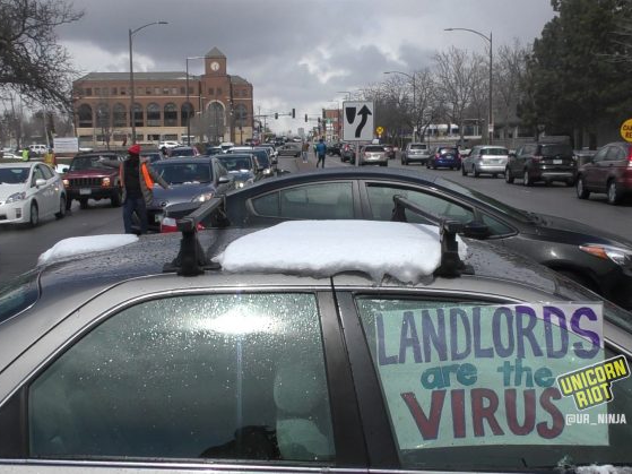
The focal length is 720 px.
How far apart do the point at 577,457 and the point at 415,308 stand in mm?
615

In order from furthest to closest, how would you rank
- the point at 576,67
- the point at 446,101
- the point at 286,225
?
the point at 446,101 → the point at 576,67 → the point at 286,225

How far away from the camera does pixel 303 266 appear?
2.14 m

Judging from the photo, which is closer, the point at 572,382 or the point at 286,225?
the point at 572,382

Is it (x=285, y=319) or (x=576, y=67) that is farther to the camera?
(x=576, y=67)

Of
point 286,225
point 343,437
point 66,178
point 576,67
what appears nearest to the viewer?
point 343,437

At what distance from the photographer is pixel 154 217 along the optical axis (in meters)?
13.4

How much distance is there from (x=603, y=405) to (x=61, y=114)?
2852cm

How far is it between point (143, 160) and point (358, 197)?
8.29 meters

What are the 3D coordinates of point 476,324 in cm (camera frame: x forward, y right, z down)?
(211, 47, 25)

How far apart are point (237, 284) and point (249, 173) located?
19.4 metres

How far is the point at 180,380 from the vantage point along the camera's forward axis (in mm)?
2077

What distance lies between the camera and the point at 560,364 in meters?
2.12

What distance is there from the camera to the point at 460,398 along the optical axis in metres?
2.10

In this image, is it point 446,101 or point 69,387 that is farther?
point 446,101

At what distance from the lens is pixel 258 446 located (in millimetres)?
2004

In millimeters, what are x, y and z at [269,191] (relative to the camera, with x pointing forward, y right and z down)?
(7286, -473, -460)

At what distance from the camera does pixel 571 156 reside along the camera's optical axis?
96.4 ft

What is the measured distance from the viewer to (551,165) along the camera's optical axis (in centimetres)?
2902

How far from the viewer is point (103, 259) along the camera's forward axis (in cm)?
258

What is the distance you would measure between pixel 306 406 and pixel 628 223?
51.9 ft

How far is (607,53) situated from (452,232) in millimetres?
44889

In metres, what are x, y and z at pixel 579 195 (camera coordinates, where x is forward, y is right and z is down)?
(23.30, 8.46, -1.35)
